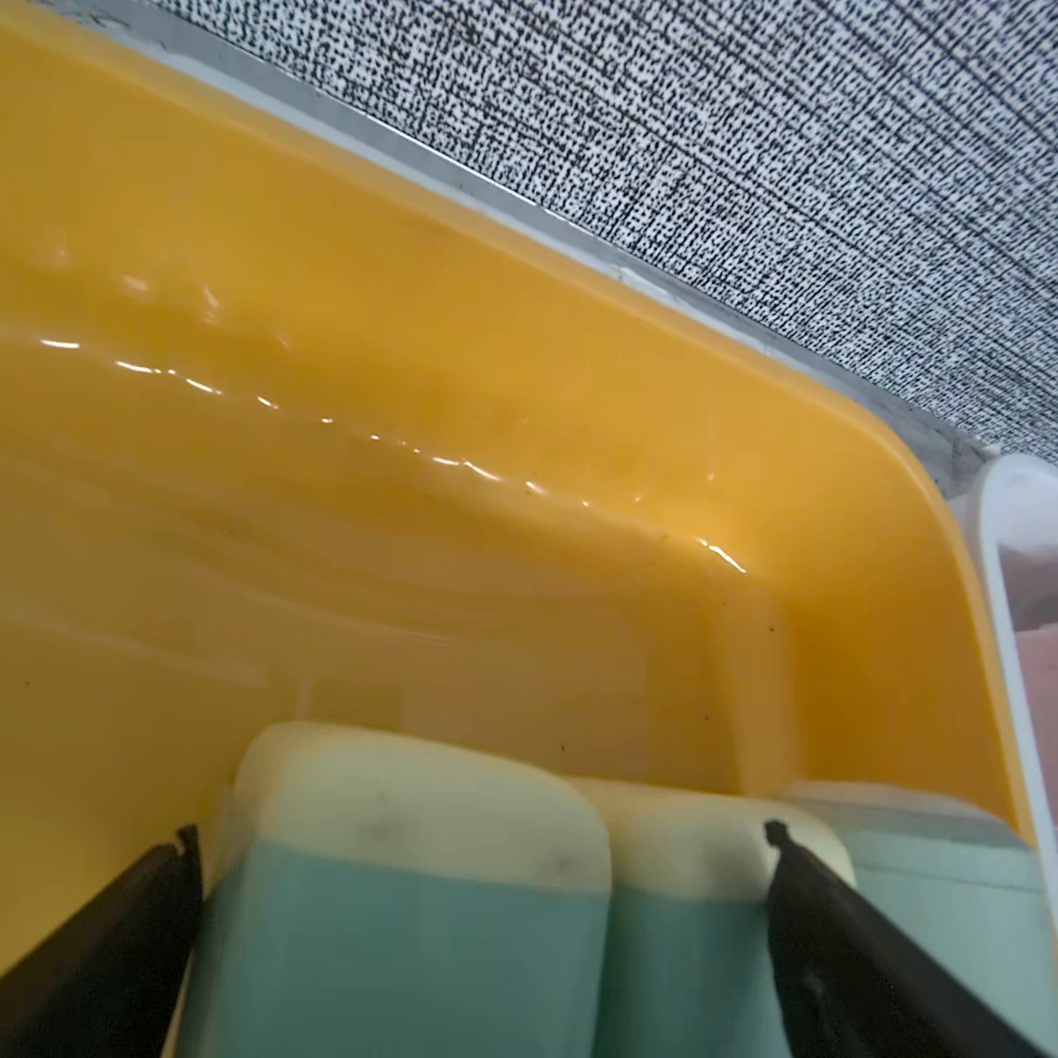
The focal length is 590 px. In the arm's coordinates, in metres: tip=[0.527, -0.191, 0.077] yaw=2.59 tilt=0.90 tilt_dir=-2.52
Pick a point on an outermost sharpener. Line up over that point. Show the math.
Outermost sharpener: at (400, 916)
Going straight down, the gripper lands at: (468, 873)
Gap right in the picture ≈ -0.016 m
Gap up in the picture ≈ -0.002 m
Picture right, in the arm's axes = (cos(yaw), sin(yaw)) = (cos(2.59), sin(2.59)) = (-0.852, 0.524)
Picture up, in the arm's axes = (-sin(yaw), cos(yaw)) = (-0.524, -0.852)
Move = gap right * picture right + gap up * picture up = -0.016 * (-0.852, 0.524) + (-0.002) * (-0.524, -0.852) = (0.015, -0.007) m
Goal = tip + move = (0.527, -0.191) + (0.015, -0.007) = (0.542, -0.198) m
Distance to move = sqrt(0.015^2 + (-0.007)^2) = 0.017 m
Lined up already (within 0.02 m)? 0.017 < 0.02, so yes
